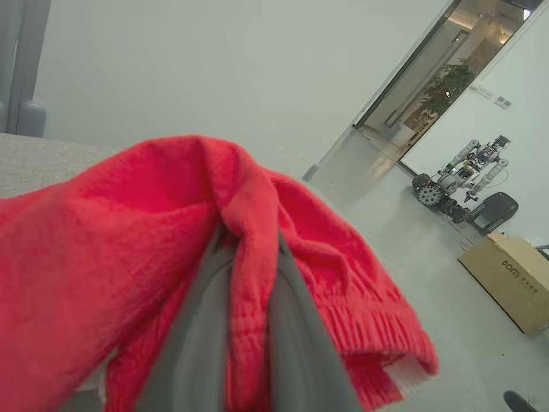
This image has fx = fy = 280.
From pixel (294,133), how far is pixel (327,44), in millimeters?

~281 mm

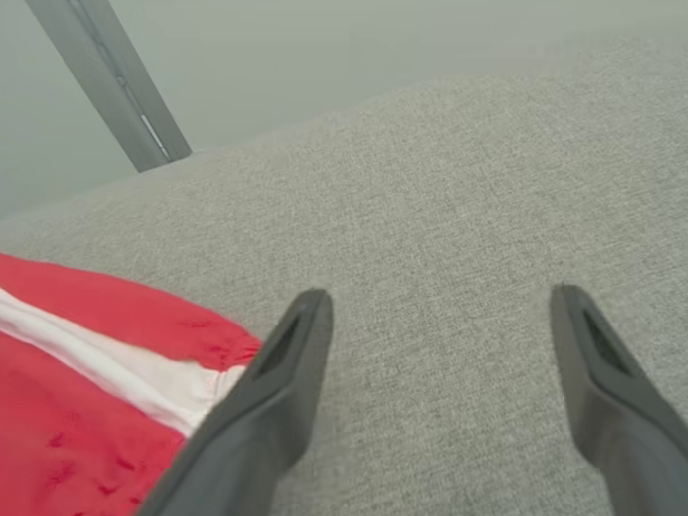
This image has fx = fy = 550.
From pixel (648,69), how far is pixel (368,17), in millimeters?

~426 mm

